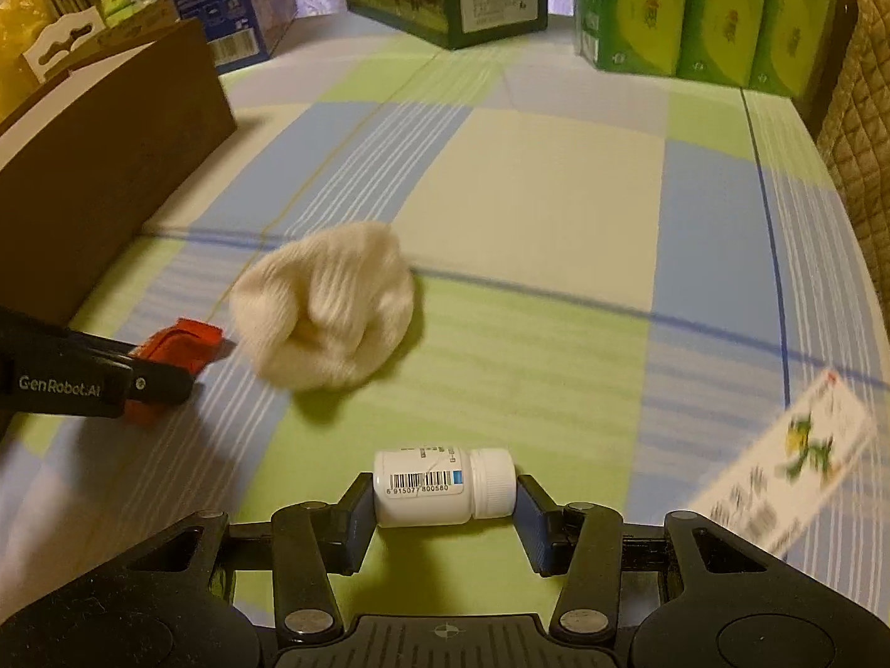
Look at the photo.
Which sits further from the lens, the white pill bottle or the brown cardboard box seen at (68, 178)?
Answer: The brown cardboard box
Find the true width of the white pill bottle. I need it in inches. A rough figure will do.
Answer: About 1 in
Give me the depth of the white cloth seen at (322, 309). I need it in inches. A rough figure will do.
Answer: About 7 in
